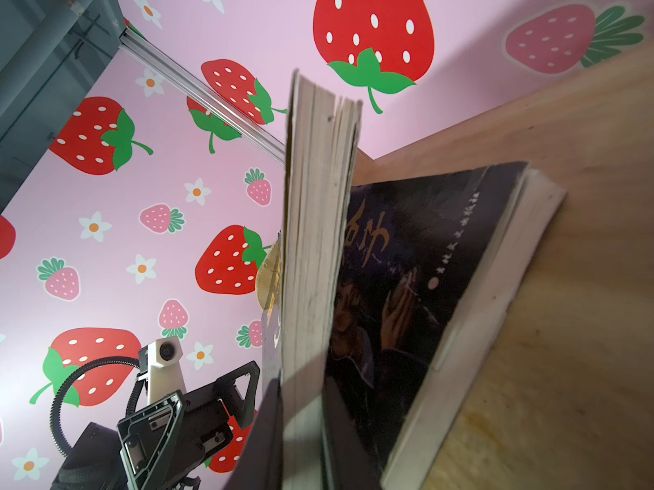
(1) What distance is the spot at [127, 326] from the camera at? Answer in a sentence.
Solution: The spot at [127, 326] sits about 603 mm away.
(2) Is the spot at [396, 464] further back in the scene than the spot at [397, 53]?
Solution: no
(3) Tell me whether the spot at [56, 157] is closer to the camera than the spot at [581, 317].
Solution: no
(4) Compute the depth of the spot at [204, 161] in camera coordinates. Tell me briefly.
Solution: Roughly 668 mm from the viewpoint.
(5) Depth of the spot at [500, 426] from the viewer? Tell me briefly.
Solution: Estimated at 94 mm.
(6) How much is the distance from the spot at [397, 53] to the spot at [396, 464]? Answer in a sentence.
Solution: That's roughly 403 mm.
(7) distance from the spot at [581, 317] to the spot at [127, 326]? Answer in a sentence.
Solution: That's roughly 763 mm.
